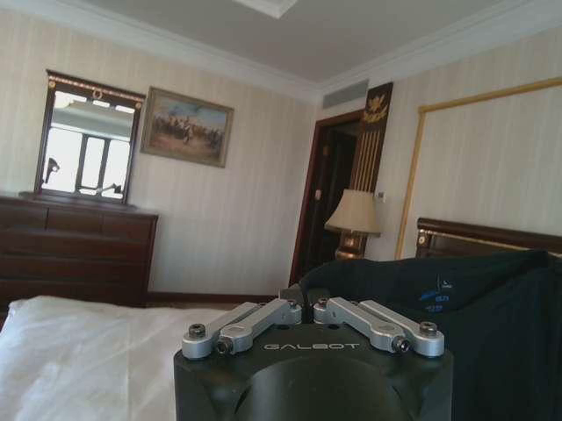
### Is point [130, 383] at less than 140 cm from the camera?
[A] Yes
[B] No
[A] Yes

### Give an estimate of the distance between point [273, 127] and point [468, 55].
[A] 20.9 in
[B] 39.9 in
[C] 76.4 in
[C] 76.4 in

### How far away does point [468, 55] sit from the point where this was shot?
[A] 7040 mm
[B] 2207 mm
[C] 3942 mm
[B] 2207 mm

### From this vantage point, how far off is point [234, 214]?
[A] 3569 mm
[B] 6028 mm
[A] 3569 mm

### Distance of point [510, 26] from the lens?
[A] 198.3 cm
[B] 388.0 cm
[A] 198.3 cm

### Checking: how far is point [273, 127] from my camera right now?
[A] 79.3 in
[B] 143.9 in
[B] 143.9 in

